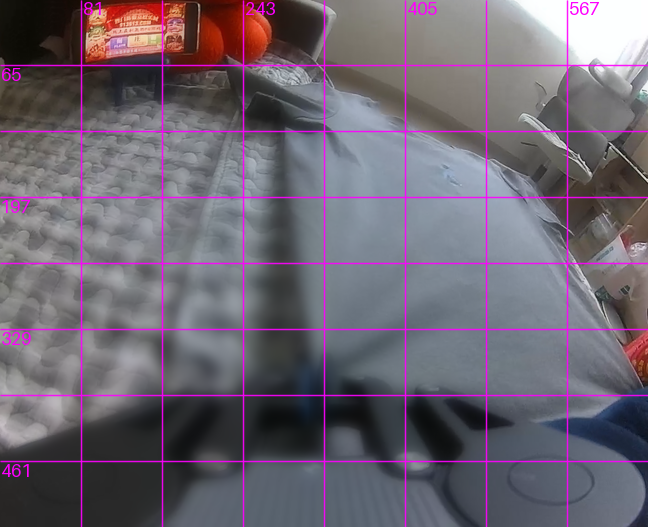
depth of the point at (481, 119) Approx. 2.138 m
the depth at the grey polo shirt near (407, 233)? Approx. 0.308 m
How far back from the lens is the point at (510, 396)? Approx. 0.221 m
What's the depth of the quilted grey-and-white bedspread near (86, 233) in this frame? Approx. 0.219 m
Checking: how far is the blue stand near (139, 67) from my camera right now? Approx. 0.321 m
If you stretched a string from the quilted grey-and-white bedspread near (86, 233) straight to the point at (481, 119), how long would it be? Approx. 2.548 m
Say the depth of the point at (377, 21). Approx. 1.777 m
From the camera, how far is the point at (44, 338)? Approx. 0.157 m
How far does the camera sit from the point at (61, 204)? Approx. 0.225 m
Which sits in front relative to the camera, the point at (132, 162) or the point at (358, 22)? The point at (132, 162)
